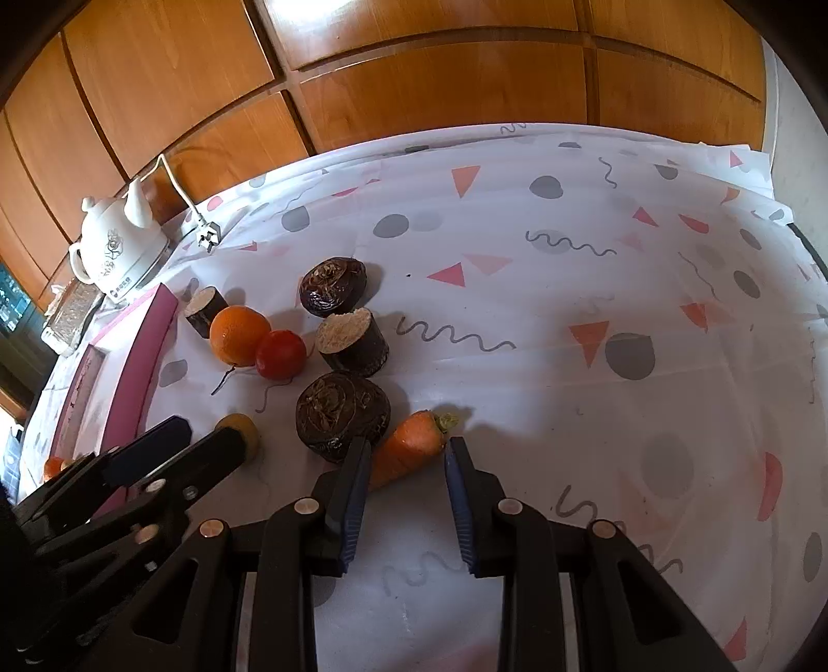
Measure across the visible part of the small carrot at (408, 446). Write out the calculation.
True span ≈ 1.8 cm
Edge pixels: (394, 430), (423, 465)
Span in the image = √((423 - 394)² + (465 - 430)²) = 45 px
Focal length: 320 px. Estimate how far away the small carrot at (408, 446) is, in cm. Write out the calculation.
Distance = focal length × true span / span in the image = 320 × 1.8 / 45 = 12.8 cm
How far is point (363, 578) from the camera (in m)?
0.106
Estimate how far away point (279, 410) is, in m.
0.163
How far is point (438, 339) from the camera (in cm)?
17.1
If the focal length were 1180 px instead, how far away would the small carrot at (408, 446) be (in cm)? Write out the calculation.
Distance = focal length × true span / span in the image = 1180 × 1.8 / 45 = 47.2 cm
